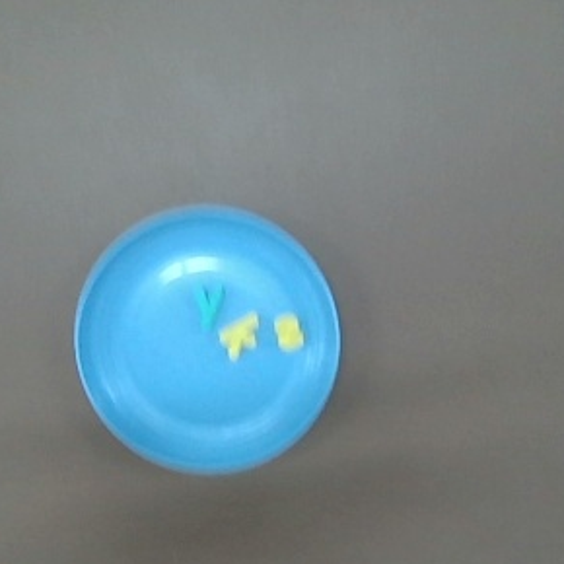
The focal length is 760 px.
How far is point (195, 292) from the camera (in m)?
0.570
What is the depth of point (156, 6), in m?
0.536
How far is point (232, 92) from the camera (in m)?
0.548
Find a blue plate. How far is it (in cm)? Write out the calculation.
Position in the image: (207, 323)
Edges: (74, 340), (339, 340)
Span in pixels = 339 - 74 = 265 px
True span ≈ 19.8 cm
Distance = focal length · true span / span in pixels = 760 · 19.8 / 265 = 56.8 cm
